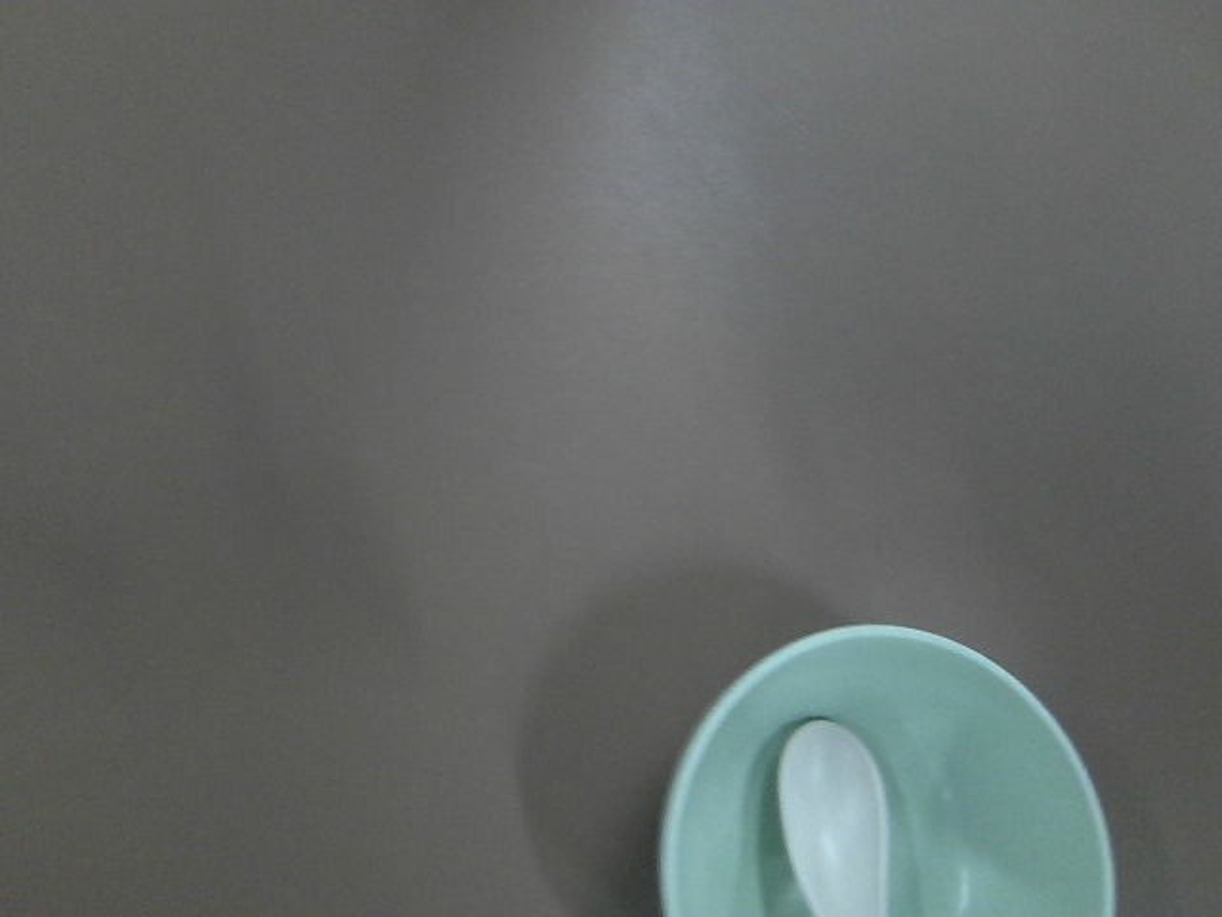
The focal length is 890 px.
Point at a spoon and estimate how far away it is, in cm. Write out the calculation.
Pixel: (829, 782)
Opposite edges: (781, 818), (886, 818)
Size in pixels = 886 − 781 = 105 px
Real size ≈ 3.6 cm
Distance from the camera = focal length × real size ÷ size in pixels = 890 × 3.6 ÷ 105 = 30.5 cm
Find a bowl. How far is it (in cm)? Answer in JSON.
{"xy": [999, 830], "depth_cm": 28.0}
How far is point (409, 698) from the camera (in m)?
0.285
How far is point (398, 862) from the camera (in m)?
0.274
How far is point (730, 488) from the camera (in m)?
0.319
